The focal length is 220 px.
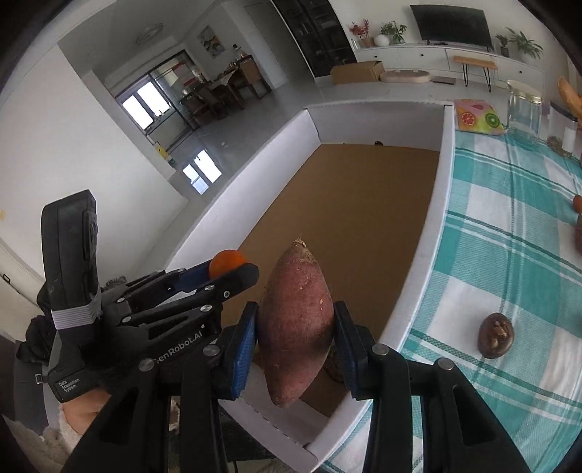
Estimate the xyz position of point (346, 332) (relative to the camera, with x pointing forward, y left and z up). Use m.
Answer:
(0.090, -0.022, -0.035)

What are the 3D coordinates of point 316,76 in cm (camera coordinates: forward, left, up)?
(253.1, -31.4, 253.6)

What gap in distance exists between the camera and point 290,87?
9.882 ft

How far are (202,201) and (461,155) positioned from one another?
184.8 cm

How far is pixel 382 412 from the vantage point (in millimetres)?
48

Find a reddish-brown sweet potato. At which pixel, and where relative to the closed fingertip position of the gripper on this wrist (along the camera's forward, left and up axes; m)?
[295,320], offset (-0.031, 0.001, 0.004)

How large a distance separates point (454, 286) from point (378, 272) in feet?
0.316

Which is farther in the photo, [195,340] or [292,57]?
[292,57]

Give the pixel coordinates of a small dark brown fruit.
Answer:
[495,340]

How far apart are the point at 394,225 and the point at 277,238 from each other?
17.5 centimetres

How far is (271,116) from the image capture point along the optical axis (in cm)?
239.4

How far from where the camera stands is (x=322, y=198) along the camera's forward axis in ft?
1.182

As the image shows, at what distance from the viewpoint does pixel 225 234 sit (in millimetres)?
342

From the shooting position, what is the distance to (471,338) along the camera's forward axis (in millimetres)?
168

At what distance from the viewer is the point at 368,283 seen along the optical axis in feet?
0.816

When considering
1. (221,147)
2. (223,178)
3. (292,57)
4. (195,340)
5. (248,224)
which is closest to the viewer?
(195,340)

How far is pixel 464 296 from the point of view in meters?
0.195

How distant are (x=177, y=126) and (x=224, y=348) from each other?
5.290 m

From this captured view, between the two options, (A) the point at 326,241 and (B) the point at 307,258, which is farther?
(A) the point at 326,241
